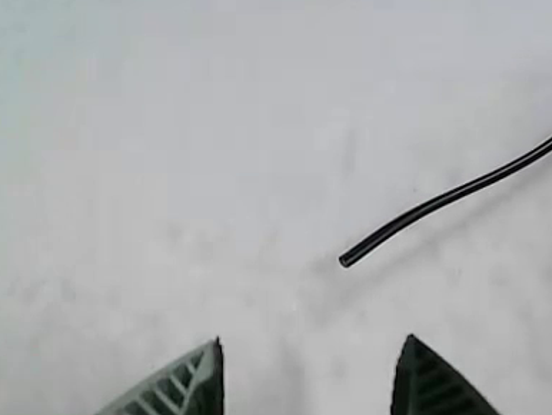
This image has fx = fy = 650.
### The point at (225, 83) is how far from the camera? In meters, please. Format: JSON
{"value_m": 0.216}

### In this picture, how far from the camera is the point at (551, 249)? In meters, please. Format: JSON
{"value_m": 0.168}

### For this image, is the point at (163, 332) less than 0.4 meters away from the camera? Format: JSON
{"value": true}

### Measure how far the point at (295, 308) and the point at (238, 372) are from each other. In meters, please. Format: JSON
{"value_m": 0.023}

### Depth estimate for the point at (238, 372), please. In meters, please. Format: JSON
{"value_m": 0.170}

